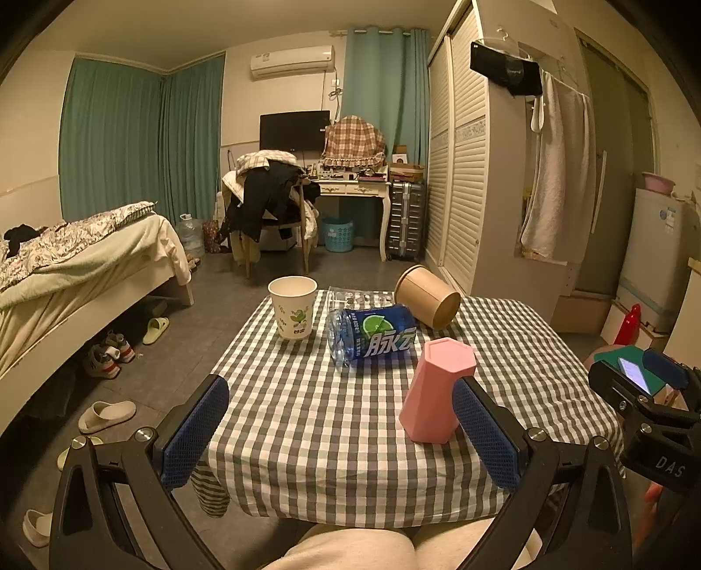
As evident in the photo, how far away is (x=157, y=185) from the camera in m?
2.61

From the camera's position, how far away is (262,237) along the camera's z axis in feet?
7.65

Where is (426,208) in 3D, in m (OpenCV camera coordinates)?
(0.829, -0.886, 2.438)

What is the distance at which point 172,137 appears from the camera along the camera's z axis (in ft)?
8.00

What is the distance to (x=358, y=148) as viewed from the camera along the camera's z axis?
7.213ft

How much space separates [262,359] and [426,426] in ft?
0.76

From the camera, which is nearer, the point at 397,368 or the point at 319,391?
the point at 319,391

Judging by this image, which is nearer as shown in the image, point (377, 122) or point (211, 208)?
point (377, 122)

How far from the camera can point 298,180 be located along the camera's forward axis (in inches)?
64.55

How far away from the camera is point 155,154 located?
2.40 metres

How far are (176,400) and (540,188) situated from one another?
1.82 metres

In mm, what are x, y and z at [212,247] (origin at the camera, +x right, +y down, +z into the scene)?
(-1318, -542, 2515)

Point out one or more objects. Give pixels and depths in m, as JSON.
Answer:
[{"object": "pink hexagonal cup", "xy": [438, 390], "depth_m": 0.208}, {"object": "brown paper tub", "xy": [430, 296], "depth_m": 0.397}, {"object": "white paper cup", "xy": [293, 314], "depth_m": 0.371}, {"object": "blue drink bottle", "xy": [373, 336], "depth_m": 0.327}]

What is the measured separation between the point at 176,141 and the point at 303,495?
3.72 m

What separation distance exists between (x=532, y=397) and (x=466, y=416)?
10.80 inches

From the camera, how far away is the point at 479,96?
100.4 cm

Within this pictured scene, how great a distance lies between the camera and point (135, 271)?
1.01 m

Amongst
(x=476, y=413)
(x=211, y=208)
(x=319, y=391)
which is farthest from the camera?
(x=211, y=208)
